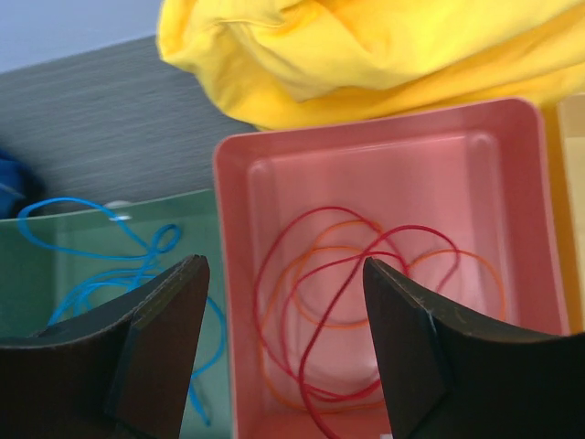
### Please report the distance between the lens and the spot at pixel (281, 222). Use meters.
0.270

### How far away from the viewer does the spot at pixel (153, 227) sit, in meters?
0.302

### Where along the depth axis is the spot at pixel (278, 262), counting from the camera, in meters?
0.269

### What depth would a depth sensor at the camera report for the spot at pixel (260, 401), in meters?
0.256

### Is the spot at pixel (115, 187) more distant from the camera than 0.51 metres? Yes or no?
No.

